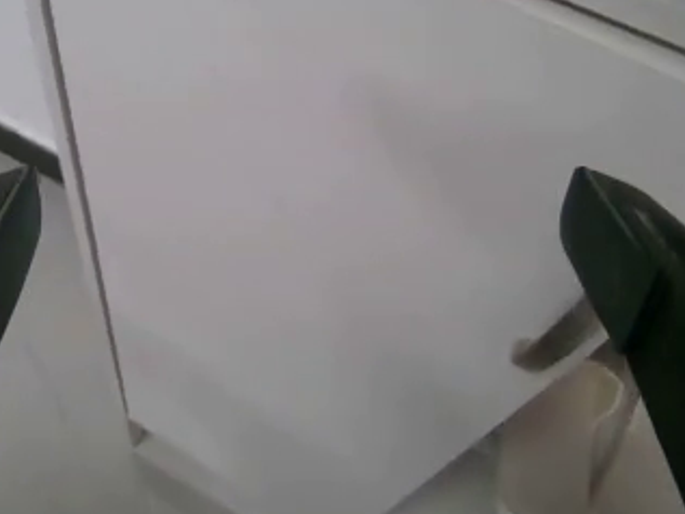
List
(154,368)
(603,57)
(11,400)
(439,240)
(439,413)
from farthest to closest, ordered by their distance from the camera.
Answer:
(11,400)
(154,368)
(439,413)
(439,240)
(603,57)

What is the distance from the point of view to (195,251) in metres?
0.39

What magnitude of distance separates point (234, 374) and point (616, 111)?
360 mm

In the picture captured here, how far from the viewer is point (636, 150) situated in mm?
225

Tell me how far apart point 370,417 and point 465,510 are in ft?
1.35

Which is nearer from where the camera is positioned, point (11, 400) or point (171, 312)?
point (171, 312)

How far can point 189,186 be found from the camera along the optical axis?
0.34 meters

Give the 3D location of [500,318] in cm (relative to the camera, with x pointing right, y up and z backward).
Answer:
(6.7, -2.6, -31.7)

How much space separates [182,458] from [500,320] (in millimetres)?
674

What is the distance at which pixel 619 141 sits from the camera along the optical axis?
22.4cm

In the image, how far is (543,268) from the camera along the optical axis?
0.28m

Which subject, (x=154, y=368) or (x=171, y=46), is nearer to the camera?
(x=171, y=46)

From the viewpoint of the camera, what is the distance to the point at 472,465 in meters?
0.83

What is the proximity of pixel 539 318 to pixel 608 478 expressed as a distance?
0.36 metres

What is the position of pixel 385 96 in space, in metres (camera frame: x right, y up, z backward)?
(0.014, 0.056, -0.244)

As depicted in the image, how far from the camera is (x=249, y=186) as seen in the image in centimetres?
31.7

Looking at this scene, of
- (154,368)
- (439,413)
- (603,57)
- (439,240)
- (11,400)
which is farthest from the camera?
(11,400)

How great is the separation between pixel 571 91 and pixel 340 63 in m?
0.07

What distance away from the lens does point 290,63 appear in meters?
0.25

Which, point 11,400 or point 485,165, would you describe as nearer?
point 485,165

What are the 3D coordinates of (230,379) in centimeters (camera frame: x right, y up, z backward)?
(-8.4, -9.0, -52.1)

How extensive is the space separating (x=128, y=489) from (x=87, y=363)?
0.18m

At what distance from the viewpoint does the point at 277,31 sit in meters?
0.24
